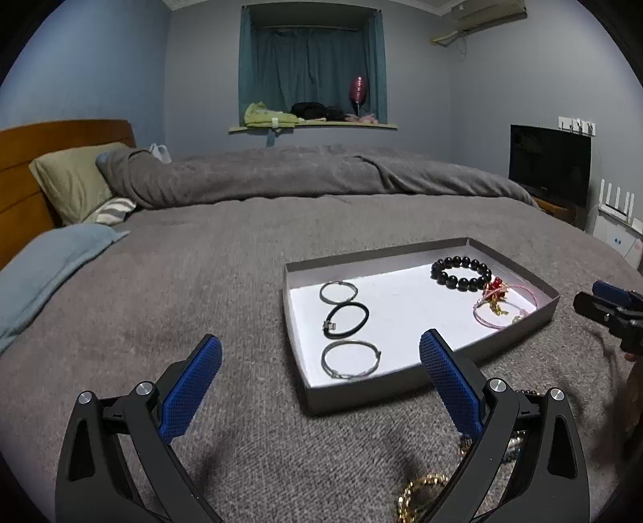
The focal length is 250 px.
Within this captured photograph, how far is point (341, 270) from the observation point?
0.319m

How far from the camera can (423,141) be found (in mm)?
2198

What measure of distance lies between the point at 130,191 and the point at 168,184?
0.177 m

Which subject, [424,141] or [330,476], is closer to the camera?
[330,476]

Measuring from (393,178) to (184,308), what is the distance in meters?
0.725

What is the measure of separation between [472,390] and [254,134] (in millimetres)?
2379

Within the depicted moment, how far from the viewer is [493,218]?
0.551 m

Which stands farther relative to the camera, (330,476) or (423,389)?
(423,389)

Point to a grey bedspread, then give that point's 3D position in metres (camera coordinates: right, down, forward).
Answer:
[201,290], at (-0.163, 0.033, 0.307)

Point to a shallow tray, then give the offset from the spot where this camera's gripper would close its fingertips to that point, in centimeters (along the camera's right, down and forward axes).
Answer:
[400,380], offset (5.3, 4.1, 1.5)

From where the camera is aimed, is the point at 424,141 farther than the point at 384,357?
Yes

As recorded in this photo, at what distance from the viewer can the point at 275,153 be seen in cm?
111.5

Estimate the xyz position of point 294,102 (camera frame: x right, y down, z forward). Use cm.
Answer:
(-30.3, -185.9, 236.5)

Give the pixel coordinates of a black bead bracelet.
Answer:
(461, 272)

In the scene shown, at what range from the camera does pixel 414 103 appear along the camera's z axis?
6.563 ft

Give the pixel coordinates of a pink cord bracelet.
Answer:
(504,308)

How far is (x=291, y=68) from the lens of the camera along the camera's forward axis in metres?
2.170

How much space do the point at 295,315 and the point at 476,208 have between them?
0.657m

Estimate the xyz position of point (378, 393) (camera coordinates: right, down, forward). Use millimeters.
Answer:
(39, 85, 148)

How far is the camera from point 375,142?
218.0 cm

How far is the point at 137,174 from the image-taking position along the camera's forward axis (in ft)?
2.400
